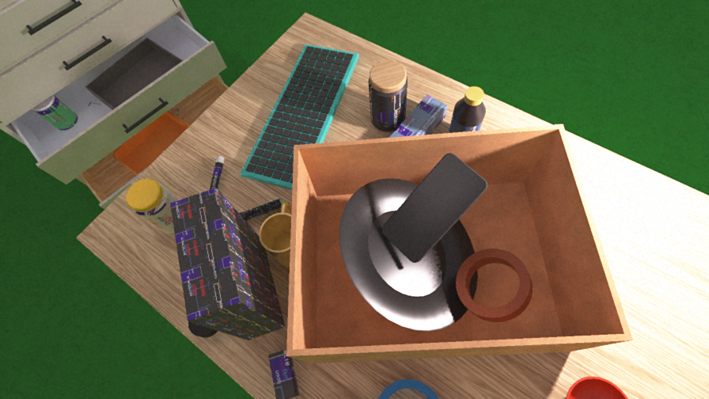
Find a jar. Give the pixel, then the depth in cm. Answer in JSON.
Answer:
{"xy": [152, 203], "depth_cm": 63.6}

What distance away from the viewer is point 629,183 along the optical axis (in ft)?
2.318

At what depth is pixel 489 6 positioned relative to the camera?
1.765m

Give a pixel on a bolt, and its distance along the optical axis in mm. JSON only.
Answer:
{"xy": [261, 209], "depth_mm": 720}

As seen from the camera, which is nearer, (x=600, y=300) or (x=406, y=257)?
(x=600, y=300)

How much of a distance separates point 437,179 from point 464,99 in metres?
0.176

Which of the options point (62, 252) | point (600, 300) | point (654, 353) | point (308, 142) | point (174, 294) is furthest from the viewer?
point (62, 252)

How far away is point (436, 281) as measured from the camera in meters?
0.603

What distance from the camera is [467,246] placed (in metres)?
0.652

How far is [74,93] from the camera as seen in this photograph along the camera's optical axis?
134.3 cm

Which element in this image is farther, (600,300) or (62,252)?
(62,252)

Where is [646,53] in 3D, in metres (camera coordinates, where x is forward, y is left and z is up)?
(1.580, -1.182, 0.590)

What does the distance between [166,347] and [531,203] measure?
3.797ft

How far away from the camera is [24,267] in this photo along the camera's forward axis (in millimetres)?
1400

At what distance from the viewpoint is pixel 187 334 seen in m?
0.656

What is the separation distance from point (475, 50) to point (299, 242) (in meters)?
1.436

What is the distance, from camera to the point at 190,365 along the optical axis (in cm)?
121.0

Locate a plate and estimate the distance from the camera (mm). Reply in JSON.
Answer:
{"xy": [392, 271], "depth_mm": 576}

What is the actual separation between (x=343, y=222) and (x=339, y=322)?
0.605 ft

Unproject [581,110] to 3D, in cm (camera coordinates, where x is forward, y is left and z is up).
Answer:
(149.0, -86.4, 33.9)
